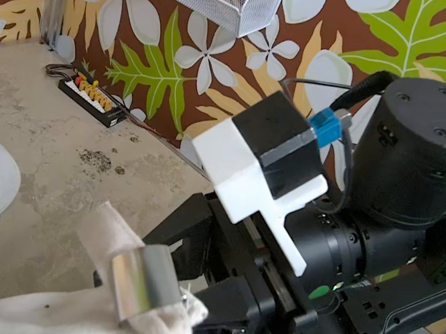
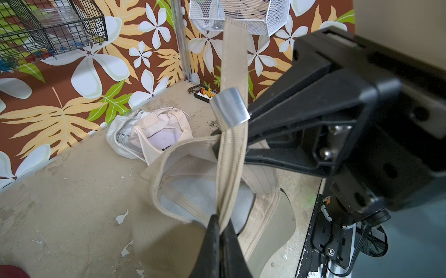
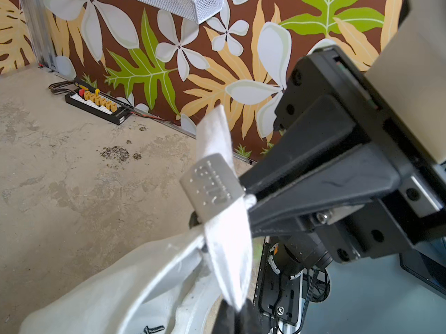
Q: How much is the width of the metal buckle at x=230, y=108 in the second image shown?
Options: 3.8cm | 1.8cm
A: 1.8cm
